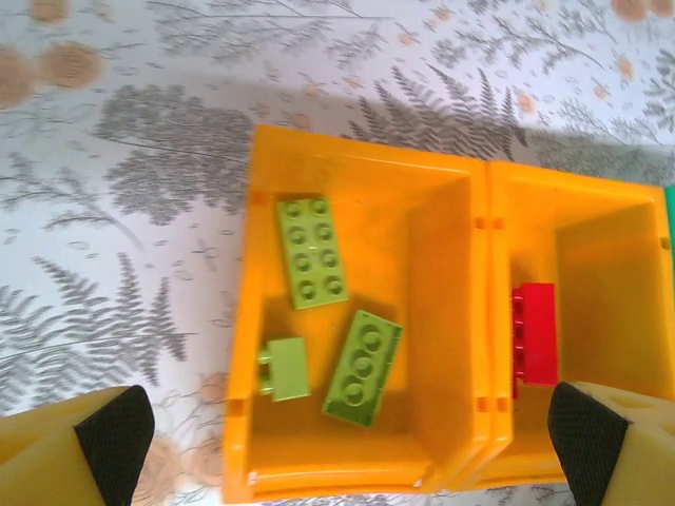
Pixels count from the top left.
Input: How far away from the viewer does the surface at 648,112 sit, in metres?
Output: approx. 0.357 metres
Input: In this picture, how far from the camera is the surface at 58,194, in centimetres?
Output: approx. 23.4 centimetres
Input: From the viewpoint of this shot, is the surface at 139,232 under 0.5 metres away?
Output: yes
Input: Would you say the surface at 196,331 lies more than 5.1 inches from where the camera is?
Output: yes
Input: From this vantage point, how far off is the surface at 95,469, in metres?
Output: approx. 0.075 metres
